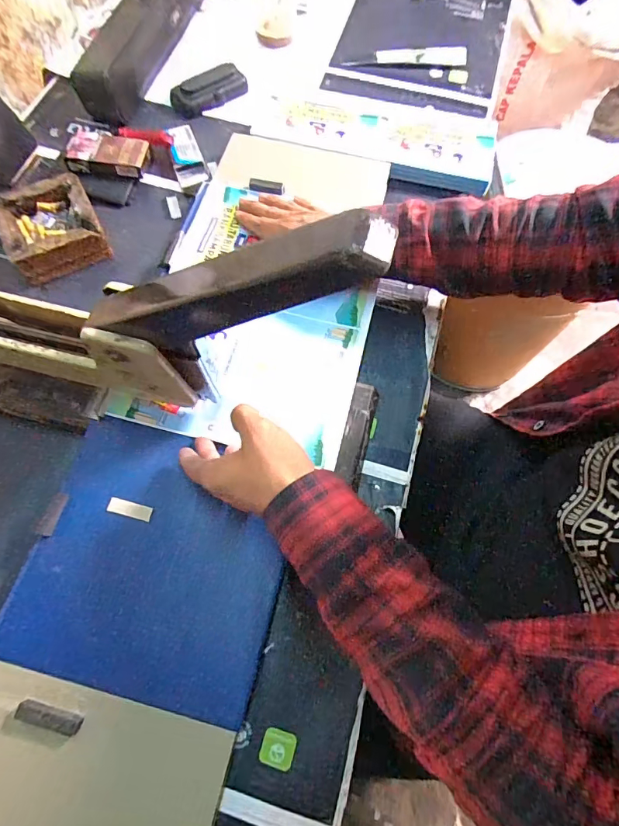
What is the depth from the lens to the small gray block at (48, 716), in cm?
31.7
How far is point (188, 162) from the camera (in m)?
0.543
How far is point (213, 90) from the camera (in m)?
0.574
